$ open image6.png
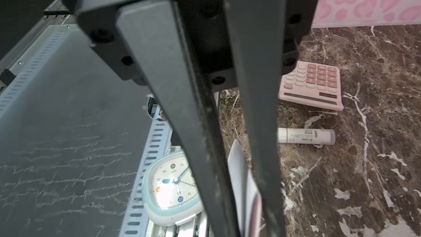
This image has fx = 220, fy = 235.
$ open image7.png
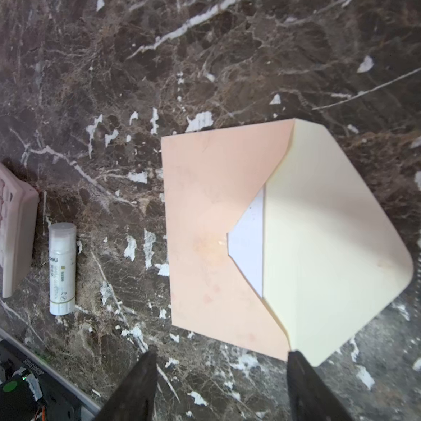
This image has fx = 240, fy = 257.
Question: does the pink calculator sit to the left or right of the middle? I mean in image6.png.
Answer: right

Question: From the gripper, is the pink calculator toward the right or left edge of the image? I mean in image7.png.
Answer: left

